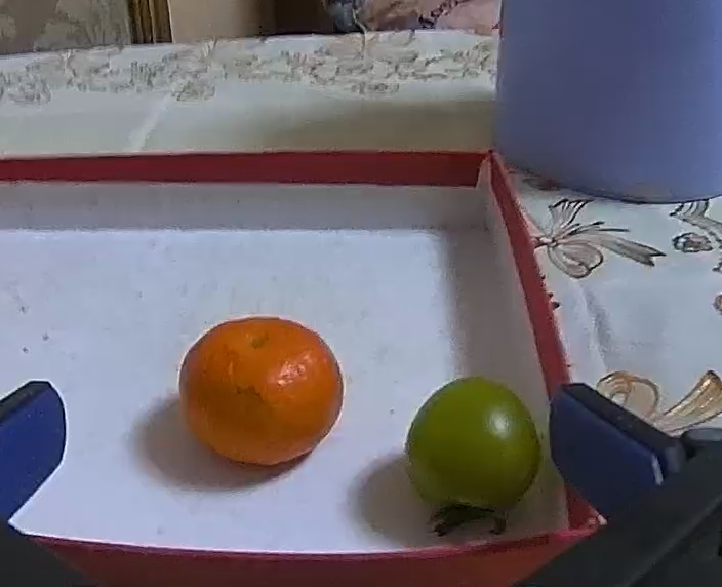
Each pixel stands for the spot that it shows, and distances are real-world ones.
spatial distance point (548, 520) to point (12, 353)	7.4 inches.
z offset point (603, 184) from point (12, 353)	3.8 inches.
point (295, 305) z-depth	10.9 inches.
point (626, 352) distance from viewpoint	9.9 inches.
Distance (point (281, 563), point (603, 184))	10.3 inches.
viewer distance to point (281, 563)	5.8 inches.
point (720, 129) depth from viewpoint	13.1 inches.
